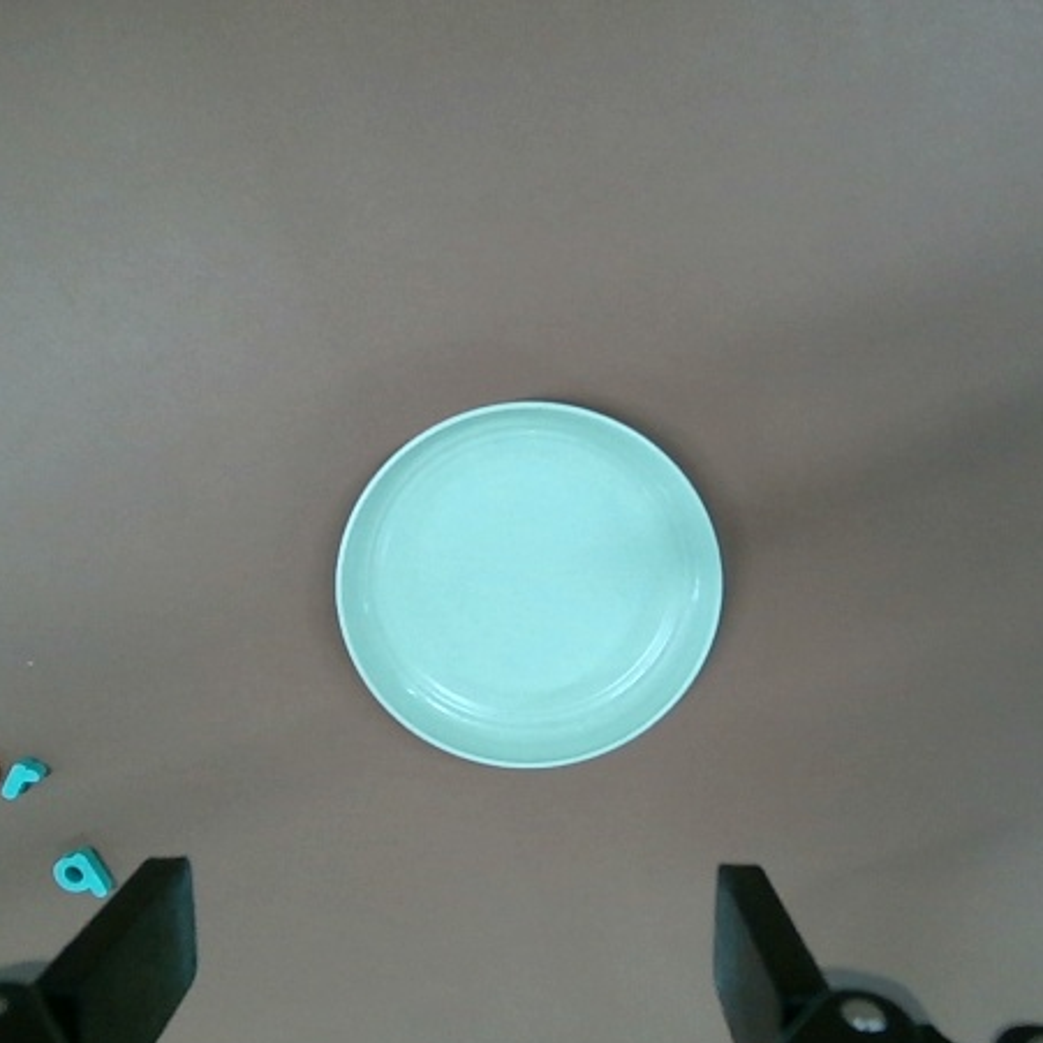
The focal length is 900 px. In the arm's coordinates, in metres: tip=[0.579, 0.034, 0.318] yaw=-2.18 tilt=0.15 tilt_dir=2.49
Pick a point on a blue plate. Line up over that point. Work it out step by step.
Blue plate: pixel (528, 567)
Where the gripper would land: (498, 514)
Error right in the picture ≈ 0.016 m
Error up in the picture ≈ -0.029 m
Picture right, in the arm's axes = (cos(yaw), sin(yaw)) = (cos(-2.18), sin(-2.18)) = (-0.572, -0.820)
Picture up, in the arm's axes = (-sin(yaw), cos(yaw)) = (0.820, -0.572)
Move = error right × picture right + error up × picture up = 0.016 × (-0.572, -0.820) + (-0.029) × (0.820, -0.572) = (-0.033, 0.003) m
Goal = tip + move = (0.579, 0.034) + (-0.033, 0.003) = (0.546, 0.037) m
Distance to move = √((-0.033)² + 0.003²) = 0.033 m
Lined up already (within 0.02 m)? 0.033 ≥ 0.02, so no
